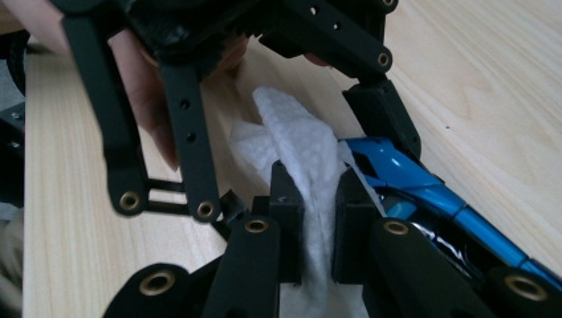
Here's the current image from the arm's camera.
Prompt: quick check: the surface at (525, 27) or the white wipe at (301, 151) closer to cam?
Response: the white wipe at (301, 151)

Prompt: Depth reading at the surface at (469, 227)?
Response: 10.1 centimetres

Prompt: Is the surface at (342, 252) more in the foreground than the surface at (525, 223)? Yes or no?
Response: yes

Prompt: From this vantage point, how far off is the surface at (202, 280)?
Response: 6.0 centimetres

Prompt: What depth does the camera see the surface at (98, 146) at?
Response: 17.0 centimetres

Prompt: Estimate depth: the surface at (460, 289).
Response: 5.0 centimetres

